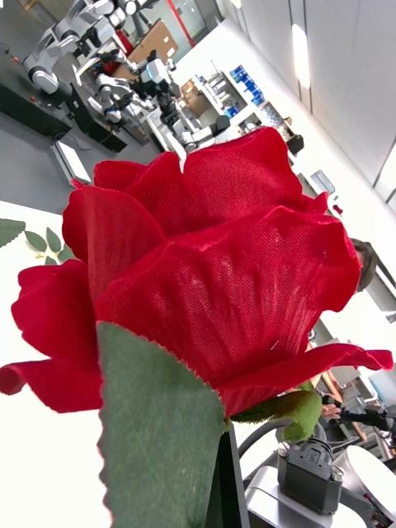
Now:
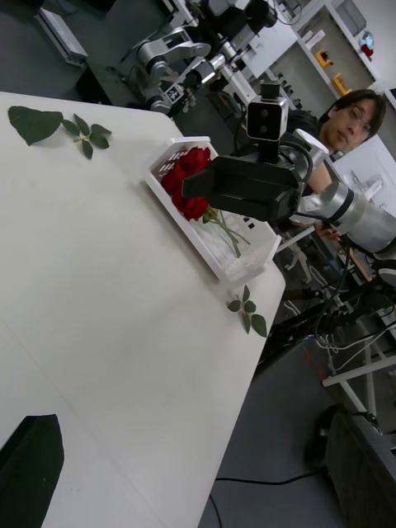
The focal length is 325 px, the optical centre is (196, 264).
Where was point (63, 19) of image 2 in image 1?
[76, 152]
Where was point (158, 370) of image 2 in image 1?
out of view
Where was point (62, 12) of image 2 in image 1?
[77, 147]
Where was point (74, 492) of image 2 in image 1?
out of view
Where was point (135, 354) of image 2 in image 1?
out of view
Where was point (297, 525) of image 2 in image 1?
out of view
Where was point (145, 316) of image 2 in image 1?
out of view
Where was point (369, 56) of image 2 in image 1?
[340, 213]
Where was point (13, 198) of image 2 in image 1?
out of view
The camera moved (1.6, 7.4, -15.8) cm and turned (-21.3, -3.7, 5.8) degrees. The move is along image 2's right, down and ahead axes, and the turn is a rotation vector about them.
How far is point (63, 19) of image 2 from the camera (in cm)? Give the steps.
Match in image 1: (76, 152)
Lens distortion: too large to triangulate
Estimated depth ≈ 275.8 cm
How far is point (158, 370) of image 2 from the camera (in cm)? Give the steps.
Match in image 1: out of view, so can't triangulate
Estimated depth ≈ 51.2 cm
